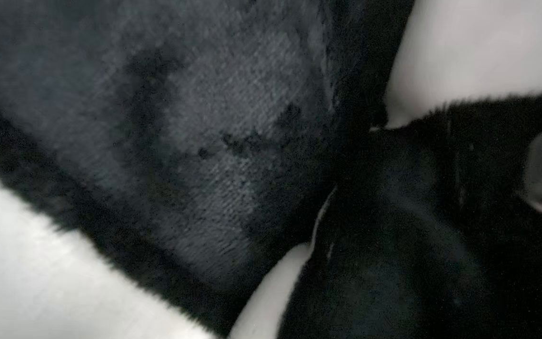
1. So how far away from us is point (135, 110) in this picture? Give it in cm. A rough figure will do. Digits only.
9
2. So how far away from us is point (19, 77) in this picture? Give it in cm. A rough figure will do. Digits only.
8
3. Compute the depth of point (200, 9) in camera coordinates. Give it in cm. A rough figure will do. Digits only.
9
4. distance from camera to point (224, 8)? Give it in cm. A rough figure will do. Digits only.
9
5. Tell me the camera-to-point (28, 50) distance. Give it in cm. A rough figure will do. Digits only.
8
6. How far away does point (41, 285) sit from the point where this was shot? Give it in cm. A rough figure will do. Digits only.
8
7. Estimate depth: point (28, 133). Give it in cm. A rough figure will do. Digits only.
8
